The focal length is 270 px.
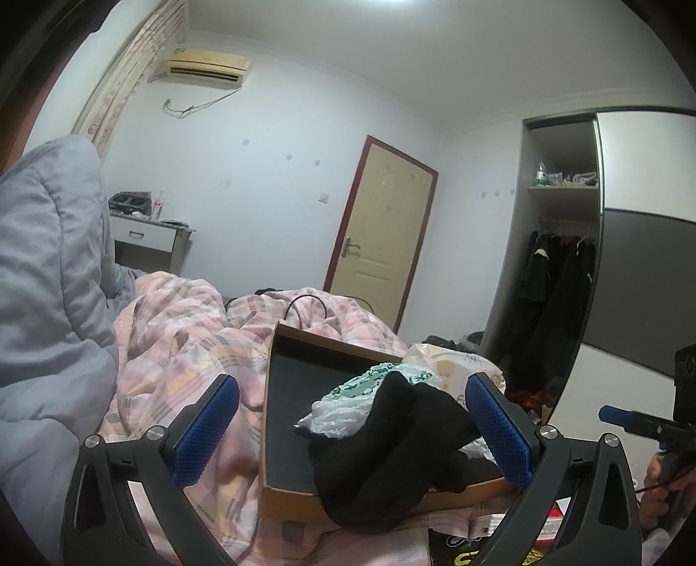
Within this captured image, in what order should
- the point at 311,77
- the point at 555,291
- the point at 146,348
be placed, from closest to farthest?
the point at 146,348, the point at 555,291, the point at 311,77

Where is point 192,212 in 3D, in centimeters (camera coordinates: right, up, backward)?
(-126.5, 65.4, -178.1)

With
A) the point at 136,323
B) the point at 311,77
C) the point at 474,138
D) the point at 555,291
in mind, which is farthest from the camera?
the point at 474,138

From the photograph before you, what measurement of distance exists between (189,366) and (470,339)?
1.59 metres

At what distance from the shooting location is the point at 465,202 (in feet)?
7.52

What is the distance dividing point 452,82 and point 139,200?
2.83 meters

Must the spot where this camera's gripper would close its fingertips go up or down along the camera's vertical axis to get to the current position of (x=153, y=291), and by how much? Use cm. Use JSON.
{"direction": "up", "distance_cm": 4.1}

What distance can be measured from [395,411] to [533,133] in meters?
1.85

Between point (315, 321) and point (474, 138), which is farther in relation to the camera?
point (474, 138)

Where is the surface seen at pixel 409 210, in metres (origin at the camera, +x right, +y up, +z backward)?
(0.599, 0.864, -2.584)

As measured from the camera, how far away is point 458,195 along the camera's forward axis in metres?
2.38

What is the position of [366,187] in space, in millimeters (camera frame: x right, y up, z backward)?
(147, 1002, -2352)

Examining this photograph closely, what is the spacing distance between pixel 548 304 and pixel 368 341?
1.08 m

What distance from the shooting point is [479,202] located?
2.14 meters

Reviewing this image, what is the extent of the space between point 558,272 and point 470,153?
1.83 m

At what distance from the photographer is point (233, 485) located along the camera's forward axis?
0.426ft

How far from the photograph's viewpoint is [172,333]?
0.31 m

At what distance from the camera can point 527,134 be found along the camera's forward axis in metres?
1.14

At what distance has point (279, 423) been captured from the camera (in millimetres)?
191

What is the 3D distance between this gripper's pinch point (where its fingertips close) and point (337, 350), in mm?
187

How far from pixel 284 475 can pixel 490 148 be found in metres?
2.82

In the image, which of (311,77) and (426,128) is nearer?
(311,77)

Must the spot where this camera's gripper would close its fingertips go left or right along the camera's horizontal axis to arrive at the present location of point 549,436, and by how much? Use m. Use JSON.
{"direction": "right", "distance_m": 0.064}

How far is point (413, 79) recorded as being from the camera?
1.90 m

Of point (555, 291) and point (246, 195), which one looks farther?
point (246, 195)

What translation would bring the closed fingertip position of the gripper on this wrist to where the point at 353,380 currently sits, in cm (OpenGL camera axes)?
(0.2, -4.2, -10.2)

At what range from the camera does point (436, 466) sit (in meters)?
0.11
